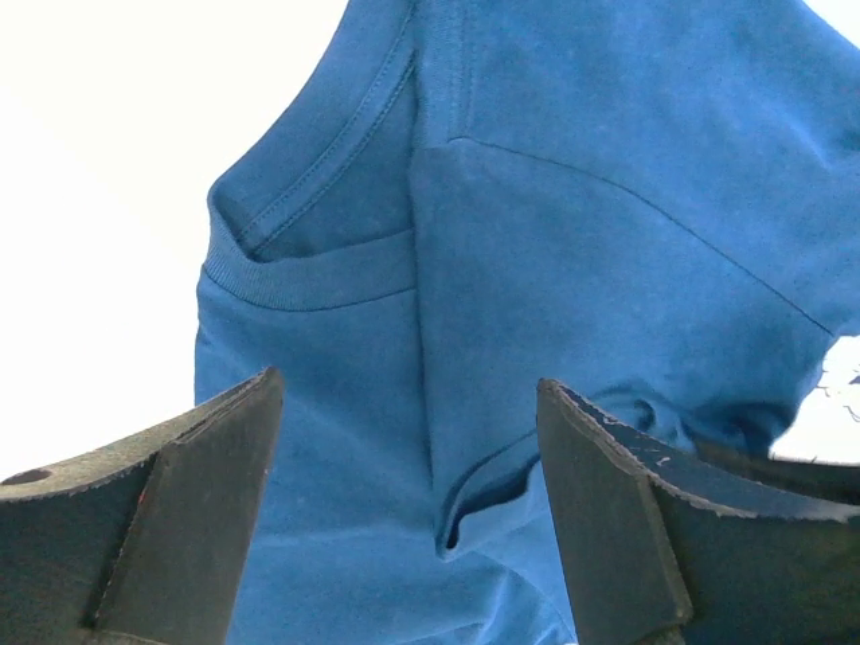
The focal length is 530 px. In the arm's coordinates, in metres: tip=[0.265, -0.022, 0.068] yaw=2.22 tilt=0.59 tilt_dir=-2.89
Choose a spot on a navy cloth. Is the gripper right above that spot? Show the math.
Navy cloth: pixel (598, 195)
Where the gripper would land: (377, 325)
Gap right in the picture ≈ 0.085 m
Gap up in the picture ≈ 0.047 m
Picture right, in the arm's axes = (cos(yaw), sin(yaw)) = (cos(2.22), sin(2.22)) = (-0.605, 0.797)
Picture up, in the arm's axes = (-sin(yaw), cos(yaw)) = (-0.797, -0.605)
Move = gap right × picture right + gap up × picture up = 0.085 × (-0.605, 0.797) + 0.047 × (-0.797, -0.605) = (-0.089, 0.039) m
Goal = tip + move = (0.265, -0.022) + (-0.089, 0.039) = (0.176, 0.017) m
Distance to move = √((-0.089)² + 0.039²) = 0.097 m
Lined up (within 0.02 m)? 0.097 ≥ 0.02, so no
